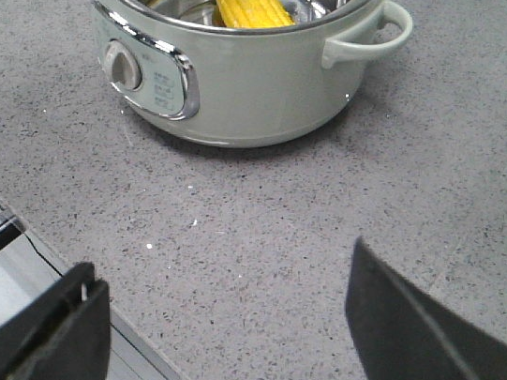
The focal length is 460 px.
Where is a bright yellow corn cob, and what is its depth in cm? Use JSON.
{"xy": [247, 5], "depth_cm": 39.7}
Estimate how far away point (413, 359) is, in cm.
8.1
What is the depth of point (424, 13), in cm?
55.2
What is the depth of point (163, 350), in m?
0.308
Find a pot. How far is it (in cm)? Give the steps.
Position in the image: (220, 86)
Edge pixels: (97, 49), (395, 49)
Apparent size = 395 - 97 = 298 px
Actual size ≈ 22.5 cm
Depth = focal length · actual size / apparent size = 460 · 22.5 / 298 = 34.7 cm
